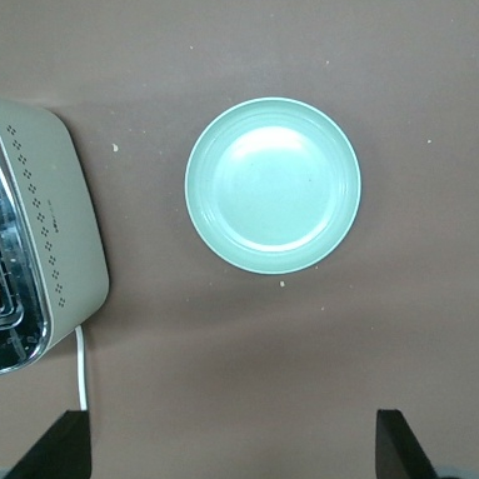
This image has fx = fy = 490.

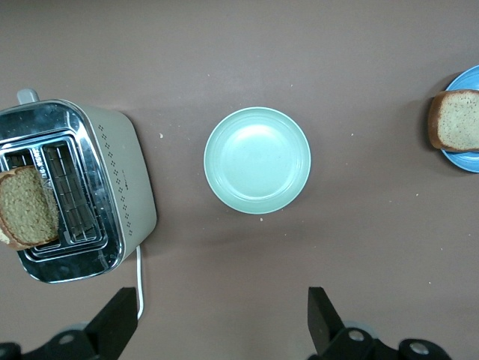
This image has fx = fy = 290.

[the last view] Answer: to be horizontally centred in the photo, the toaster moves right.
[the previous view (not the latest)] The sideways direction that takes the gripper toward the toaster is left.
